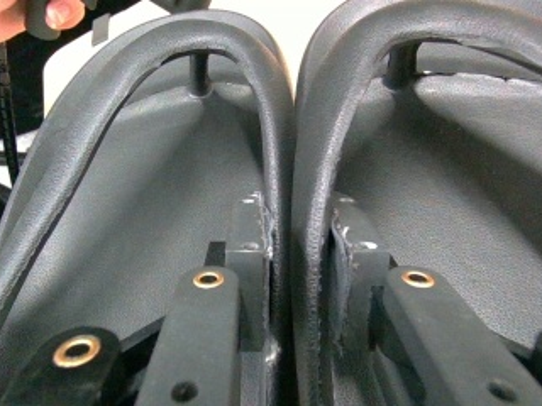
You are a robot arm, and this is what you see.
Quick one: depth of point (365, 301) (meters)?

About 0.08 m.

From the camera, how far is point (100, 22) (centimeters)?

I'd say 39 cm.

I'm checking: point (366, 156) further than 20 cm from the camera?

no

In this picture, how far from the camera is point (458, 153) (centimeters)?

Roughly 16 cm from the viewpoint.

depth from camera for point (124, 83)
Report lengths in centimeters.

It's 12 cm away.

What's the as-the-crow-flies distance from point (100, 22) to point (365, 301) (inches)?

roughly 17 in

